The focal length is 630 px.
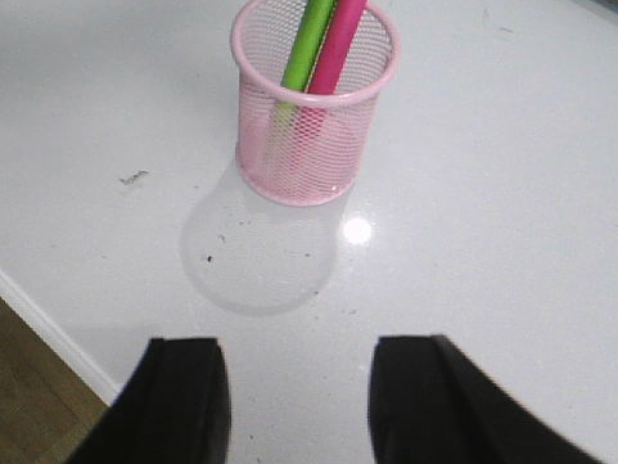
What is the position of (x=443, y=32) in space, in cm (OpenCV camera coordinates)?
(10.5, -15.5, 49.4)

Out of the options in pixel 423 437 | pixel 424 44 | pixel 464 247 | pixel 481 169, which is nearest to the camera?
pixel 423 437

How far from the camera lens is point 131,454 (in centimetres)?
8.6

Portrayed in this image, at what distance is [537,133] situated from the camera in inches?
17.63

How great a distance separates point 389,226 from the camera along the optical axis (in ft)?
1.293

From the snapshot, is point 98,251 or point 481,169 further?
point 481,169

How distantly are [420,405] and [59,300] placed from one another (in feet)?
0.960

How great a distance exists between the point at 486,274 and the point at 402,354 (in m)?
0.289

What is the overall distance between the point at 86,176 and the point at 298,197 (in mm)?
133

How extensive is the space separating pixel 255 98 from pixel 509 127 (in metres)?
0.205

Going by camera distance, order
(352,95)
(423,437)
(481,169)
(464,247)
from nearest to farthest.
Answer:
1. (423,437)
2. (352,95)
3. (464,247)
4. (481,169)

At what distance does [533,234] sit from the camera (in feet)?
1.320

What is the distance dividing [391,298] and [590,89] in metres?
0.241

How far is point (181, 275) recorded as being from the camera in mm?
361

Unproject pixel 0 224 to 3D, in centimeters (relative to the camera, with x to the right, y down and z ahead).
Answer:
(-18.0, -0.5, 36.5)

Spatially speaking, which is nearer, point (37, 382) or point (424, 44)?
point (424, 44)

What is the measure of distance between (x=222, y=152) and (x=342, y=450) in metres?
0.198

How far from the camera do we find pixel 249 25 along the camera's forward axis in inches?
13.54

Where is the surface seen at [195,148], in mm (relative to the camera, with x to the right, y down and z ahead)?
(-74, -55, 410)

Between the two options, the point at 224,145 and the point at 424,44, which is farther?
the point at 424,44

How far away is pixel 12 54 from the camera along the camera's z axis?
1.427ft

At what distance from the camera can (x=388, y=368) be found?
0.105 m

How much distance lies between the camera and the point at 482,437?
85mm
